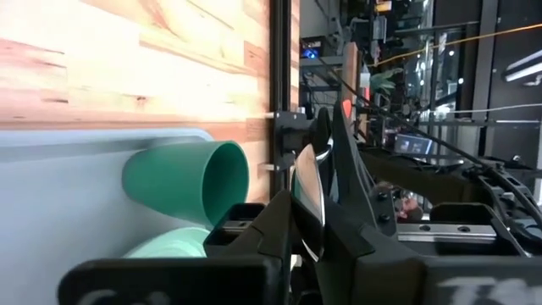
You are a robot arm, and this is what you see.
the matt smooth cup at [188, 180] len (centimeters)	12
the matt smooth cup at [188, 180] width (real) (centimeters)	7
deeper object, the matt smooth cup at [188, 180] vs the polished metal spoon at [306, 199]	matt smooth cup
